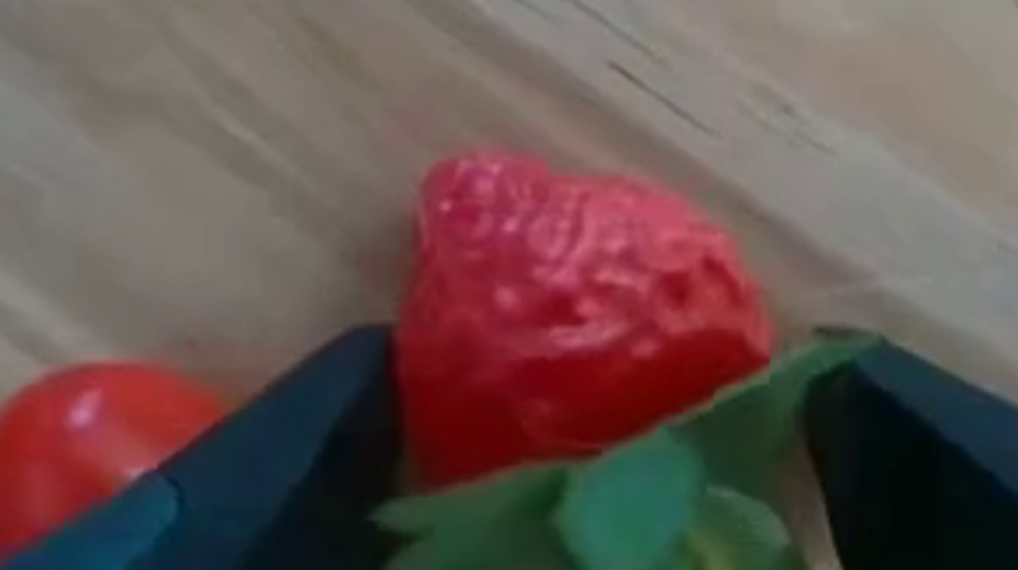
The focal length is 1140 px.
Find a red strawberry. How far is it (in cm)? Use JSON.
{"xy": [578, 319], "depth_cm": 9.6}
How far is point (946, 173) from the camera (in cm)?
11.3
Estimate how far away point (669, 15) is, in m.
0.114
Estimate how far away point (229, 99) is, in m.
0.113
